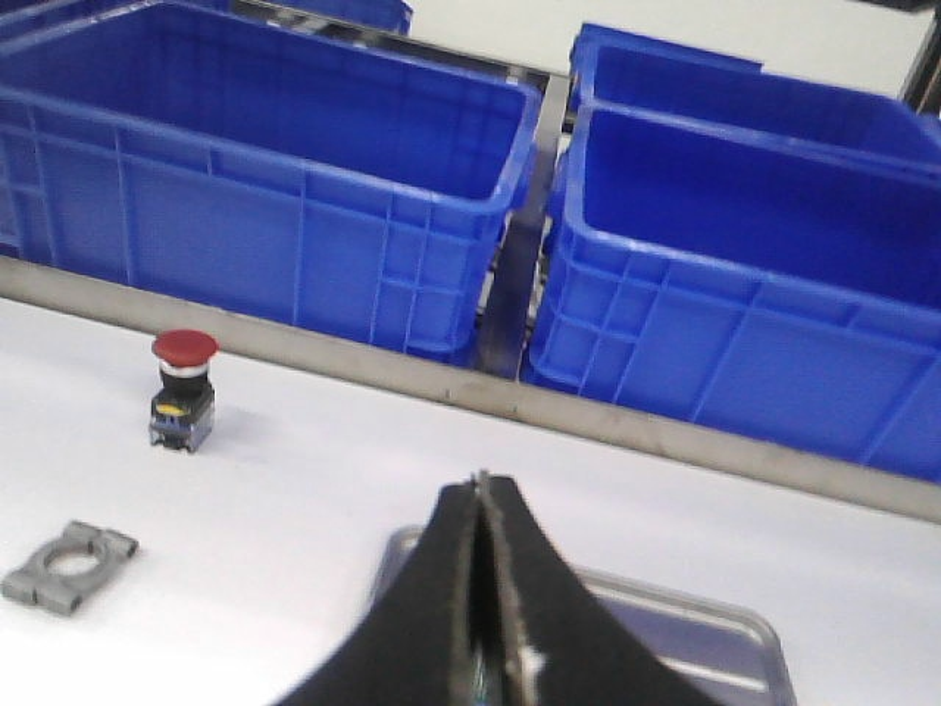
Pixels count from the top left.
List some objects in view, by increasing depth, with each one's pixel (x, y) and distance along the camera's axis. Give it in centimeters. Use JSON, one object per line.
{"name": "gray metal bracket", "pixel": [36, 583], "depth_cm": 36.2}
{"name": "gray tray", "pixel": [732, 655], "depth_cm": 42.7}
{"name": "blue plastic bin", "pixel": [746, 287], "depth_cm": 50.5}
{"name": "blue plastic bin", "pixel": [193, 153], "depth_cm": 52.0}
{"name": "blue plastic bin", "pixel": [794, 113], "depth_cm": 102.4}

